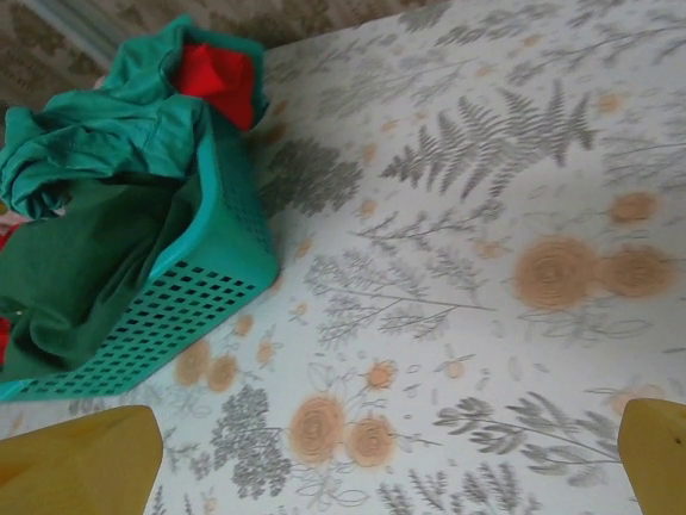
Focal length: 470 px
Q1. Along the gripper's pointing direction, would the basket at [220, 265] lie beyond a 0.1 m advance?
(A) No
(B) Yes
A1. B

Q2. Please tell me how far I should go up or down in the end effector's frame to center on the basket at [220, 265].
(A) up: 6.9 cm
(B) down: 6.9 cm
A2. B

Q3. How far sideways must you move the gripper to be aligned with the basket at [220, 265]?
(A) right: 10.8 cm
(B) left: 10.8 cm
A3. B

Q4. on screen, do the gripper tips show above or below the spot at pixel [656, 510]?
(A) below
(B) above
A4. B

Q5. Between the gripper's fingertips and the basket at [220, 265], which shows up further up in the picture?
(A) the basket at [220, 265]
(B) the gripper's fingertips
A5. A

